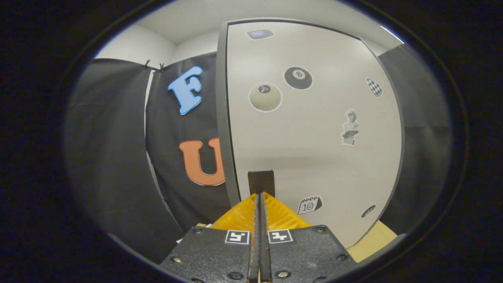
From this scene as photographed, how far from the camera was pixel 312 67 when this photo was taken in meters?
0.171

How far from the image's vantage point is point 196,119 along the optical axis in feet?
2.322

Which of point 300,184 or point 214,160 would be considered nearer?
point 300,184

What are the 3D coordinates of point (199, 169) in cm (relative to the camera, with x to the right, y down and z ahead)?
(-29.5, 18.2, 68.5)

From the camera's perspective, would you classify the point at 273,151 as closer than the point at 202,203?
Yes

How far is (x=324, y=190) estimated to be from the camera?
0.190 metres

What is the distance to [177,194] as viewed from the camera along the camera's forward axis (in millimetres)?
691

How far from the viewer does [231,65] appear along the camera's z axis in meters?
0.181

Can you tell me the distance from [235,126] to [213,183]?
0.582 m

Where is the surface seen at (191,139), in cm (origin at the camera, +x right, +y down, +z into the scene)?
(-34.7, -1.5, 69.9)

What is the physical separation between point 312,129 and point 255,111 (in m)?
0.100

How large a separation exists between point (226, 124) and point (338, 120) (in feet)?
0.607

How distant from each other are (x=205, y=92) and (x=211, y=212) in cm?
85.1

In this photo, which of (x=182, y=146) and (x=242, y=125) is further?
(x=182, y=146)

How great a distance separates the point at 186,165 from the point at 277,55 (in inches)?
29.36

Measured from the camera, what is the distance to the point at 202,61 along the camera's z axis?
725mm

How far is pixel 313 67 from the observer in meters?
0.171

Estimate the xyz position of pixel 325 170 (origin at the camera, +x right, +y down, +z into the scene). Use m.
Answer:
(0.117, 0.053, 0.179)

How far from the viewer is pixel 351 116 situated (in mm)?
170

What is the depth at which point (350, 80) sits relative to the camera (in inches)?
6.54

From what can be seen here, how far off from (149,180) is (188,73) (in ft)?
2.947
